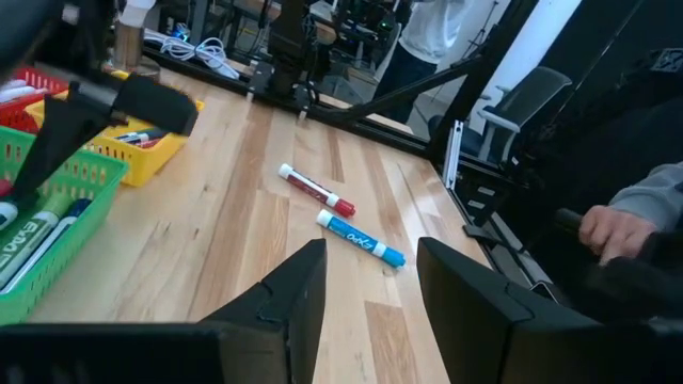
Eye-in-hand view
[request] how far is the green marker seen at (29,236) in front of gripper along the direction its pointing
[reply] To be level with the green marker seen at (29,236), the gripper must still advance 0.135 meters.
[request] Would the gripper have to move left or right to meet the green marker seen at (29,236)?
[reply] The side of the gripper that the green marker seen at (29,236) is on is the left.
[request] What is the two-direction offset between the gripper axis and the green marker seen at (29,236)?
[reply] The in-plane displacement from the gripper axis to the green marker seen at (29,236) amounts to 0.248 meters to the left and 0.062 meters down.
